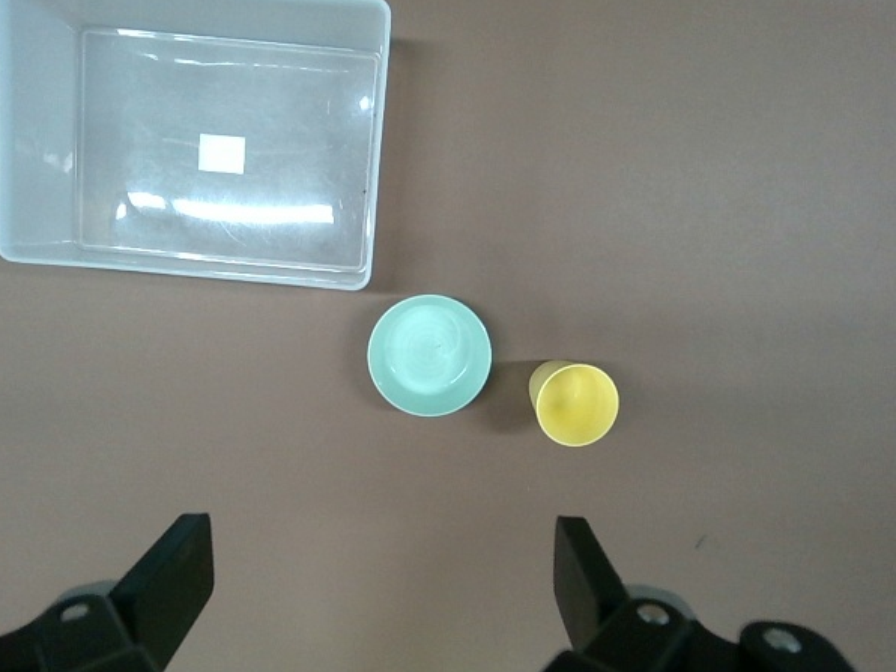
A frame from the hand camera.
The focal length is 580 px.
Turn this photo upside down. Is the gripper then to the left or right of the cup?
right
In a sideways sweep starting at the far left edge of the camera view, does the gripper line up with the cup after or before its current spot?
after
